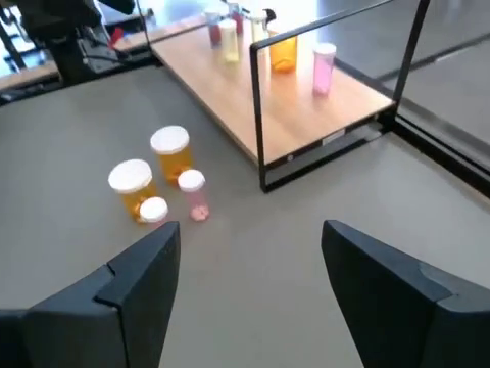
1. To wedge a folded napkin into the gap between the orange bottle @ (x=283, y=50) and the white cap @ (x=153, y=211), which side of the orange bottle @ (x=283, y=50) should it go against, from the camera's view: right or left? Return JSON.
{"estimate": "left"}
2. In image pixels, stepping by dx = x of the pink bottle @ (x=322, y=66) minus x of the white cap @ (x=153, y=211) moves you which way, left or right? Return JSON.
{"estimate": "right"}
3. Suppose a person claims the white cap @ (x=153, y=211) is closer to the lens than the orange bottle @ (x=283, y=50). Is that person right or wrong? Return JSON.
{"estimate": "right"}
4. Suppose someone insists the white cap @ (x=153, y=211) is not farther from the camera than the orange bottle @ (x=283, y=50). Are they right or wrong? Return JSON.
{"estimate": "right"}
